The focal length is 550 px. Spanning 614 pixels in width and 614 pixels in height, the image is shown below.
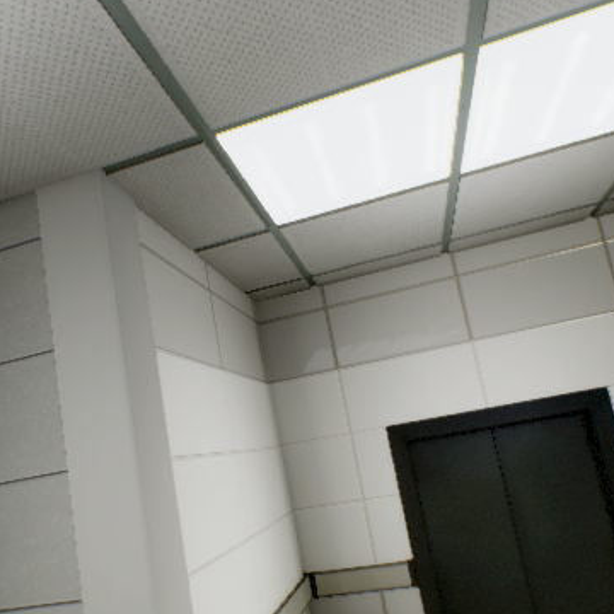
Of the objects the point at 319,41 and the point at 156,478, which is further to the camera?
the point at 156,478

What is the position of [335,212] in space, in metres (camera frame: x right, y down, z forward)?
(0.15, -0.51, 3.14)

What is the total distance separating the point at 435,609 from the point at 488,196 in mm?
2764

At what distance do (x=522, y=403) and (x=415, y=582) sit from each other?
58.0 inches

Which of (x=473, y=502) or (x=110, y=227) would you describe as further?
(x=473, y=502)

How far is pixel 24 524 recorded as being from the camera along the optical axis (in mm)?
1994

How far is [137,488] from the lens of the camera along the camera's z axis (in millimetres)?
1914

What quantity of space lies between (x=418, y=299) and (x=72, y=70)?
301 cm

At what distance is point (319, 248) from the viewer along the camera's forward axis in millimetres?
3599

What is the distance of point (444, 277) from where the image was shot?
4223 millimetres

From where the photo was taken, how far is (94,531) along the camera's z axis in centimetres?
191

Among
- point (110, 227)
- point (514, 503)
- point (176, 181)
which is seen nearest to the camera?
point (110, 227)

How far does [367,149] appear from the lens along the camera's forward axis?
2559 mm

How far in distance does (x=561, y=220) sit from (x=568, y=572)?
2.43 m

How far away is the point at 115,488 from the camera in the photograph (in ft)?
6.33

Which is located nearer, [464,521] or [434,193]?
[434,193]

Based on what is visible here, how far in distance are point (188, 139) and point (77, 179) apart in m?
0.49

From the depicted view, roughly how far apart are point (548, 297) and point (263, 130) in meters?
2.68

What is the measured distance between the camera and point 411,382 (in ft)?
13.4

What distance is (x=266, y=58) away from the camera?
1.88 metres

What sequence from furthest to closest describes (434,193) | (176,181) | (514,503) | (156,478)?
(514,503), (434,193), (176,181), (156,478)

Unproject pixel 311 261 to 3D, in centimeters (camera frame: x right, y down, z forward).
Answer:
(2, -29, 381)

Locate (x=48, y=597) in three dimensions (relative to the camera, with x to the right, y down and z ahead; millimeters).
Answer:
(-988, 1113, 1908)
